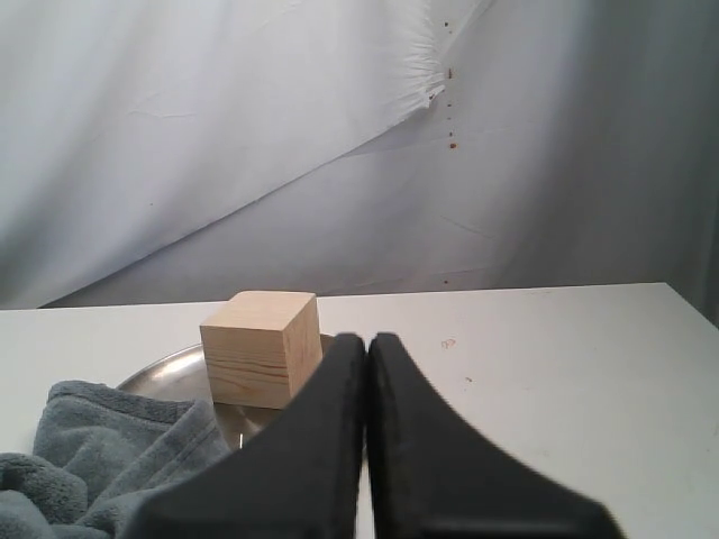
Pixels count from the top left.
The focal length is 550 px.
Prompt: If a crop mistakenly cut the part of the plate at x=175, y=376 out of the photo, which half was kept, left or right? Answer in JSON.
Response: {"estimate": "right"}

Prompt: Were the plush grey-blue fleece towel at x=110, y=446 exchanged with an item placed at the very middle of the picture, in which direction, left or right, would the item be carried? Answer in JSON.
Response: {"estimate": "left"}

